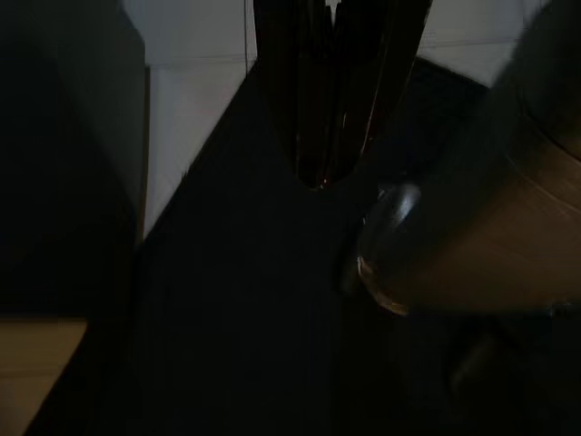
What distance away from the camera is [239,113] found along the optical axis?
0.791 meters

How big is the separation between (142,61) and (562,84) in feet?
2.851

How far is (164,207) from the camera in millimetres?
770

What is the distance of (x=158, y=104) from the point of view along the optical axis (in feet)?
2.742

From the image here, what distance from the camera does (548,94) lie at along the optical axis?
13.8cm

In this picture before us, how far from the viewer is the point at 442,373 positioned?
64.7 cm

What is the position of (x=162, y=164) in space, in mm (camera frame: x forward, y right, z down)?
(797, -287, -129)

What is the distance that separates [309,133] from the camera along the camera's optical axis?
0.082m

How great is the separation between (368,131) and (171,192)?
75.1cm

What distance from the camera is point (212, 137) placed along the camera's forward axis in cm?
79.9

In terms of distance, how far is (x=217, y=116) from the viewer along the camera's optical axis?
0.808 metres

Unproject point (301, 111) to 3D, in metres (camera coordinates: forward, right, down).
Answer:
(0.077, 0.002, -0.024)

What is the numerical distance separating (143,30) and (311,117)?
3.115ft

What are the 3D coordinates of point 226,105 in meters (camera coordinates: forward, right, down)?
(0.802, -0.146, -0.263)

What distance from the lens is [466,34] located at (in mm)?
832
